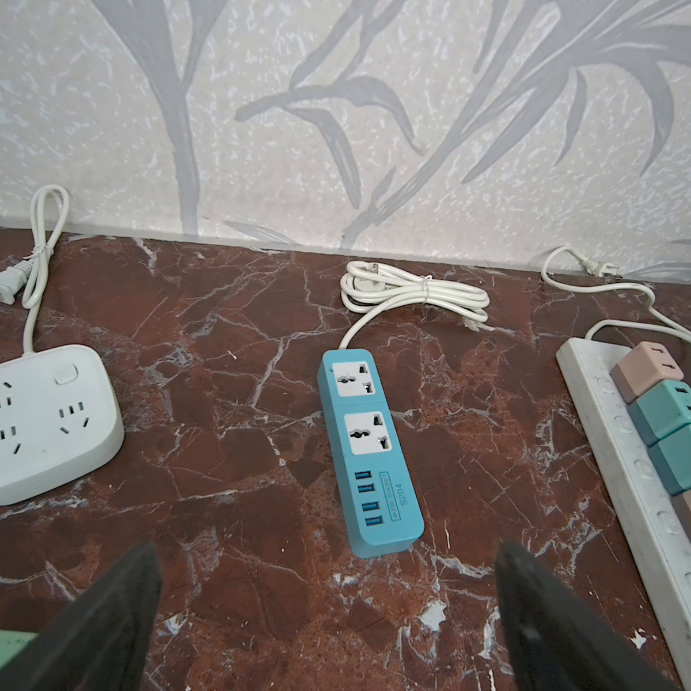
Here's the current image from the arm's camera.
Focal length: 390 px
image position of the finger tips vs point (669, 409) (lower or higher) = lower
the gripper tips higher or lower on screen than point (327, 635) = higher
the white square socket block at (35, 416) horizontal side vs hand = left
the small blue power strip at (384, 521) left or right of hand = right
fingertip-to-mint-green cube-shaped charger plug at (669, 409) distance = 38.6 centimetres
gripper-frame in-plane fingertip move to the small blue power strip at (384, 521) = 4.3 centimetres to the right, 14.2 centimetres down
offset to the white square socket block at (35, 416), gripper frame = 20.6 centimetres to the left, 8.0 centimetres down, 16.8 centimetres forward
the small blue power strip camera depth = 27.6 centimetres
